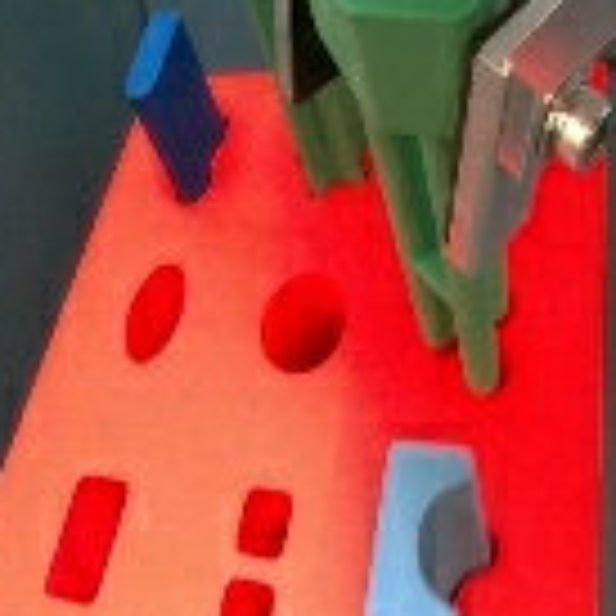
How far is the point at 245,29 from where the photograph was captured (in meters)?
0.420

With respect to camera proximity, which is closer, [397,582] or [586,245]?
[397,582]

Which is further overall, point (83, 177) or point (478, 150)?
point (83, 177)

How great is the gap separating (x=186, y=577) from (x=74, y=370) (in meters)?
0.095

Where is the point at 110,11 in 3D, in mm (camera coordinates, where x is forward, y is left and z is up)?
(424, 118, 133)

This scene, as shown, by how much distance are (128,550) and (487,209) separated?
18.7cm

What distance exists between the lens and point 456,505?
190 millimetres

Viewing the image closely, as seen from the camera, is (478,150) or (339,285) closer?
(478,150)

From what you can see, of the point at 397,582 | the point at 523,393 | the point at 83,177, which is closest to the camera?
the point at 397,582

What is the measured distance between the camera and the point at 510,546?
0.726 ft

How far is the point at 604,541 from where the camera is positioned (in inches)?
10.25

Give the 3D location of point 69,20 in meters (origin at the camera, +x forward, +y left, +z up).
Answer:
(0.399, 0.133, 0.121)

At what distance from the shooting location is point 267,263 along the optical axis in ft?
0.987

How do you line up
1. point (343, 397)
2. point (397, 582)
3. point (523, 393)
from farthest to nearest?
1. point (343, 397)
2. point (523, 393)
3. point (397, 582)

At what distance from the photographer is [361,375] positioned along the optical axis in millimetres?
264

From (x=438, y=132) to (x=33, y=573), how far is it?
8.56 inches

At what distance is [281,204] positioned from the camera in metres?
0.312

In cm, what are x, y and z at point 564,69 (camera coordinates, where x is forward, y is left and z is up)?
(10.3, -3.9, 2.7)

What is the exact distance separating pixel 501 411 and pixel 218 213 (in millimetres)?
147

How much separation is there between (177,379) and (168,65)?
0.327 feet

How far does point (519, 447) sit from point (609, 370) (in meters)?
0.079

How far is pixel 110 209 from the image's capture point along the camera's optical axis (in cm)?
34.4

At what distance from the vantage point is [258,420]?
0.269m
